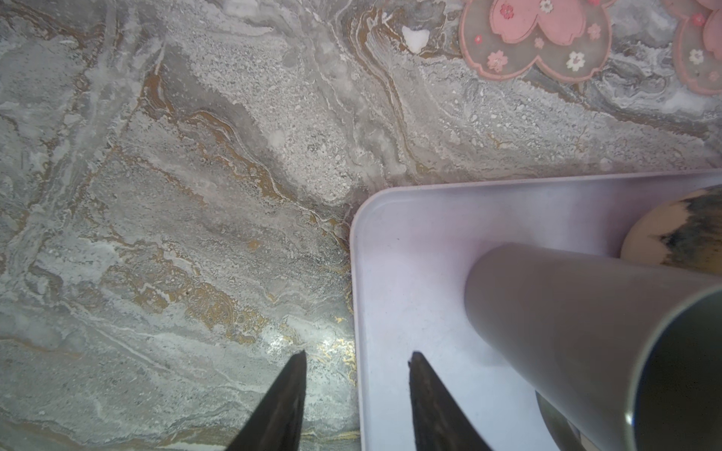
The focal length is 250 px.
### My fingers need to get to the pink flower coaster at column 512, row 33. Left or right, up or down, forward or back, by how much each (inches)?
That's 5 in to the right, 5 in up and 7 in forward.

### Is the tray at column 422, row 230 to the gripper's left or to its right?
Right for the tray.

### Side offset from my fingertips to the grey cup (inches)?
My estimate is 4 in to the right.

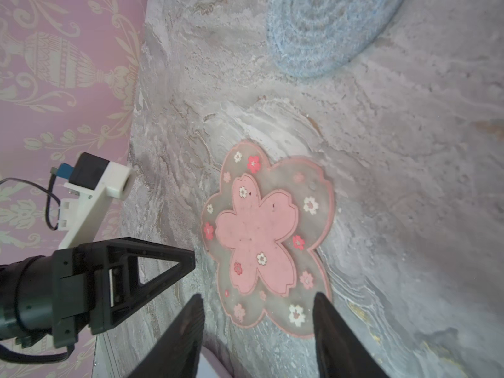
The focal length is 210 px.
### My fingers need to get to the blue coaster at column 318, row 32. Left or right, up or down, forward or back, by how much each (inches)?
That's 2 in to the right, 4 in up and 4 in forward.

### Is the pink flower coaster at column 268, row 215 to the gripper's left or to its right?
Right for the pink flower coaster at column 268, row 215.

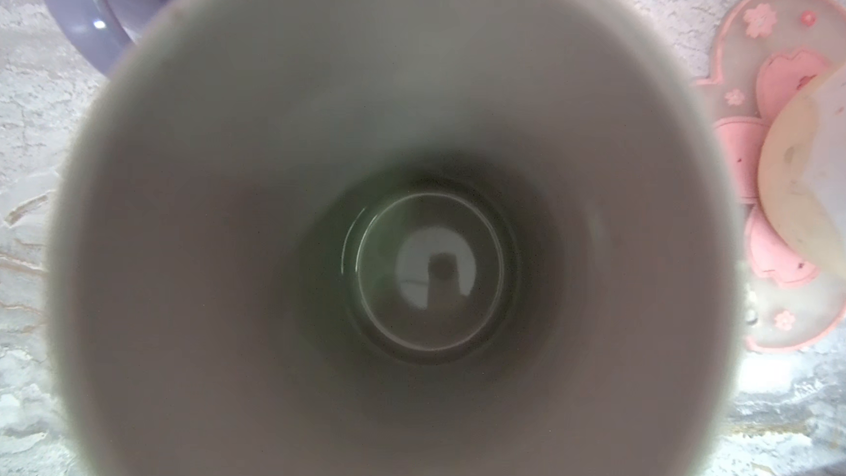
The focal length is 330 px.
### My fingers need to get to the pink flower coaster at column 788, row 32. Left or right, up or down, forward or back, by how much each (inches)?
That's 7 in to the right, 4 in up and 4 in forward.

